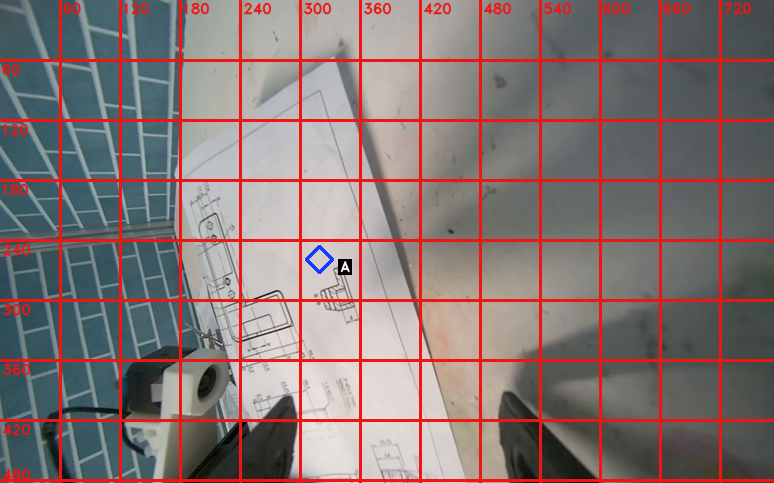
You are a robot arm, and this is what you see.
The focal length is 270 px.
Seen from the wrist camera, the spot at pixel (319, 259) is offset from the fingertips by 3.5 centimetres left.
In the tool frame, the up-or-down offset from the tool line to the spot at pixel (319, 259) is 2.3 centimetres up.
